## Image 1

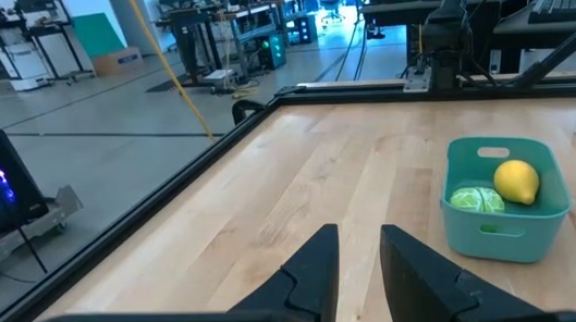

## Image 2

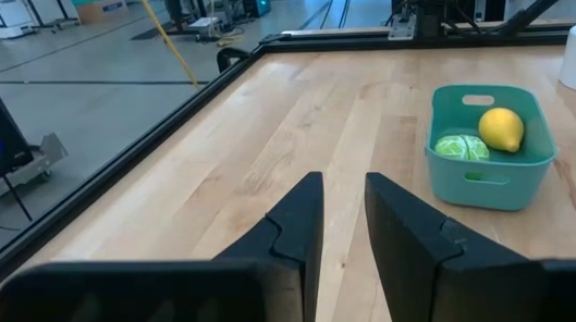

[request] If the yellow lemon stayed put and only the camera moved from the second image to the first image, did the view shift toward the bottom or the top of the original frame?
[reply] the top
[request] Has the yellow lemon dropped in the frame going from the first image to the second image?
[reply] no
